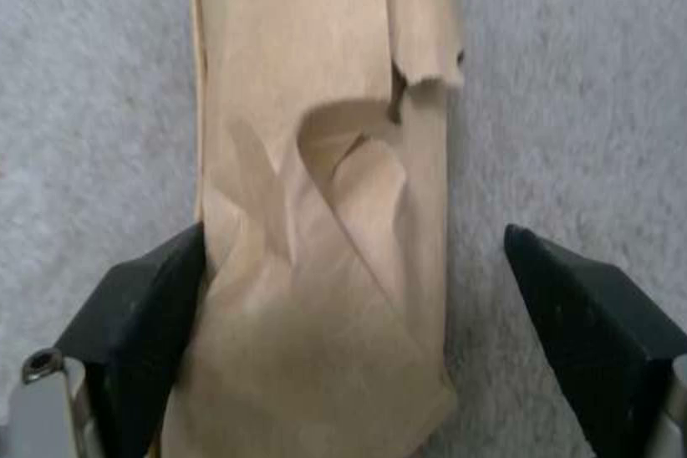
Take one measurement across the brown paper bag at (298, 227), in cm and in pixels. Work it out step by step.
Physical size: about 7.1 cm
Edge pixels: (204, 225), (446, 231)
Size in the image = sqrt((446 - 204)^2 + (231 - 225)^2) = 242 px
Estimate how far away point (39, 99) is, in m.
0.152
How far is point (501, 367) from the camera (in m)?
0.130
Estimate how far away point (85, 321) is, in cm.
8.8
